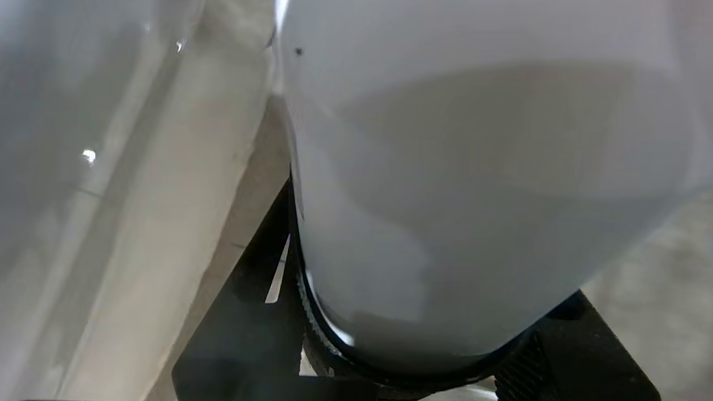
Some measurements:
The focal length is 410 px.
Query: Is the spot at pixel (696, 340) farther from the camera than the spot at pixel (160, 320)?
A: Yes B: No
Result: A: Yes
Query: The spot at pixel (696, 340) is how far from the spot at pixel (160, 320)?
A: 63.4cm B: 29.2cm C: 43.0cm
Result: A: 63.4cm
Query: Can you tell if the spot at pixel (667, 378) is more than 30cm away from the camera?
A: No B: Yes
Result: B: Yes
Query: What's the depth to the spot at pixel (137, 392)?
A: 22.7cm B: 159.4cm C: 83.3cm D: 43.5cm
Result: D: 43.5cm
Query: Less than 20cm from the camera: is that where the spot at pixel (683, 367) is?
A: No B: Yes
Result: A: No
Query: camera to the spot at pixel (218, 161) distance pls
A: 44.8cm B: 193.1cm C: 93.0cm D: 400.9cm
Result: A: 44.8cm
